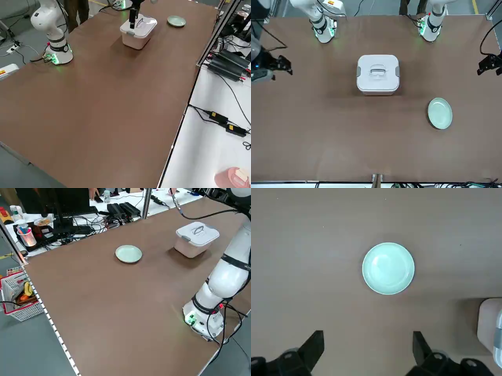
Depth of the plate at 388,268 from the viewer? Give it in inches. 23.5 in
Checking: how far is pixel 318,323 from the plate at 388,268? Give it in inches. 14.9 in
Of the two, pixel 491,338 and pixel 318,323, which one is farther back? pixel 318,323
